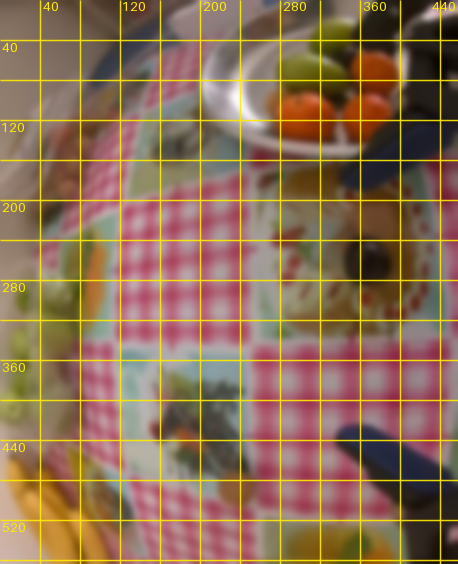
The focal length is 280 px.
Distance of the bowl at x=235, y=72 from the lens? The depth is 0.208 m.
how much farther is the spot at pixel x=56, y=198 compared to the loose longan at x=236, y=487 The spot at pixel x=56, y=198 is 0.144 m farther back.
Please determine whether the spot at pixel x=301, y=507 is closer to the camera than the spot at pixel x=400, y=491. Nope
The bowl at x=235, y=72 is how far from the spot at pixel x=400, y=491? Around 0.302 m.
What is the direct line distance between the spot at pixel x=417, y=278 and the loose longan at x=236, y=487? About 0.170 m, straight-line.
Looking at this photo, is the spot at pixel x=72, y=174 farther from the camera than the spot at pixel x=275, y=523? Yep
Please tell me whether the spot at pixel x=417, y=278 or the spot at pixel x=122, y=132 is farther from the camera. The spot at pixel x=122, y=132 sits farther back.
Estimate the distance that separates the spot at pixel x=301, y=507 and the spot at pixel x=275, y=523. Around 0.027 m, point to point.
